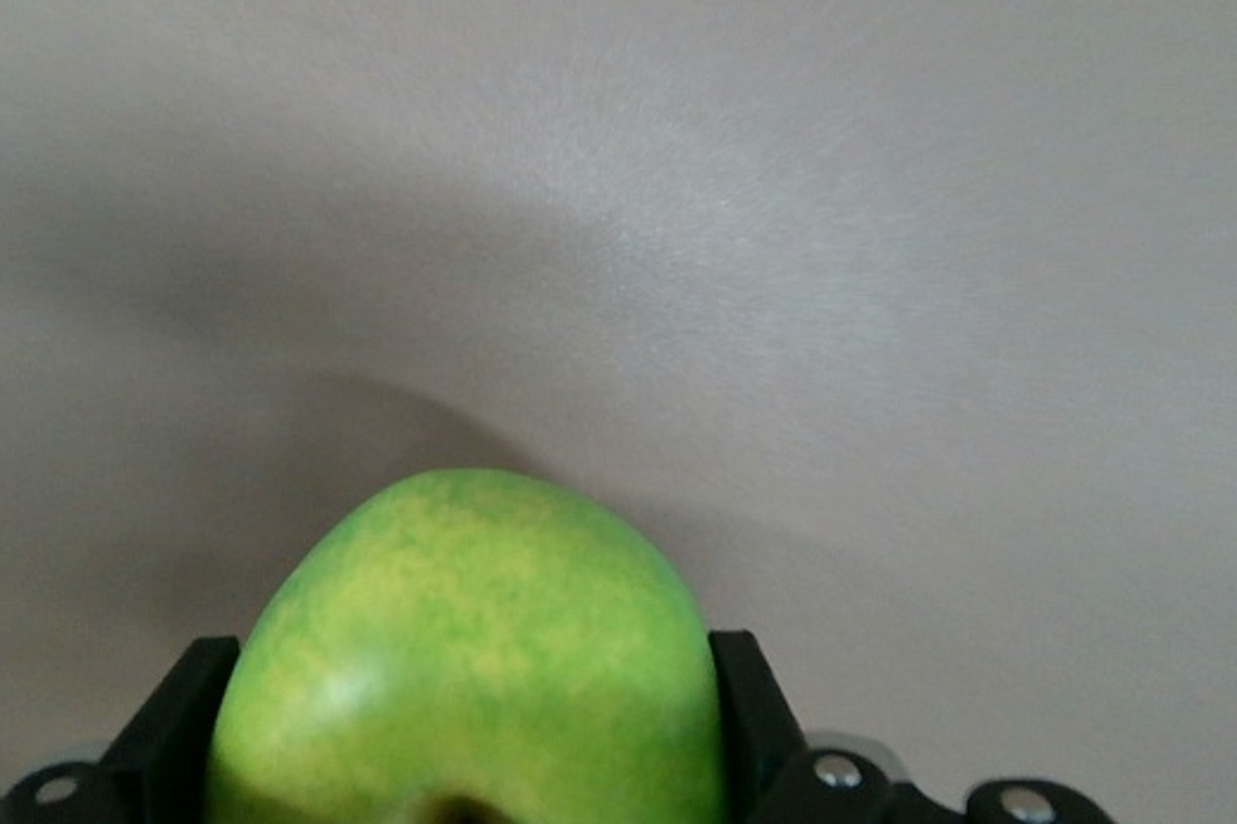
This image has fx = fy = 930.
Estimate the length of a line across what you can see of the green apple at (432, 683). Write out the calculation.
True size: about 7.0 cm
Edge pixels: (230, 683), (715, 683)
Apparent size = 715 - 230 = 485 px
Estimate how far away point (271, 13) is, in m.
0.214
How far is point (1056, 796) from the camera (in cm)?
9.9
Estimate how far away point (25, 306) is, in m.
0.220
